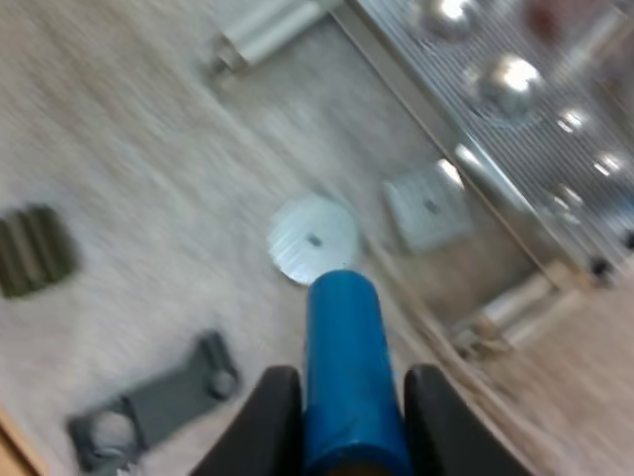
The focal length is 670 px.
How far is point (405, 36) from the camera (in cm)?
35.8
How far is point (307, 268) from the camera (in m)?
0.362
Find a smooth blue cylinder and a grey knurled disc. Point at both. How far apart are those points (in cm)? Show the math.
Smooth blue cylinder: at (353, 423), depth ~ 9.7 cm
Grey knurled disc: at (314, 236), depth ~ 36.5 cm
Difference across the image ~ 2.3 cm
Depth difference = 36.5 - 9.7 = 26.8 cm
Distance = sqrt(difference across the image**2 + depth difference**2) = sqrt(2.3**2 + 26.8**2) = 26.9 cm
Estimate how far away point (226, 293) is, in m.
0.387
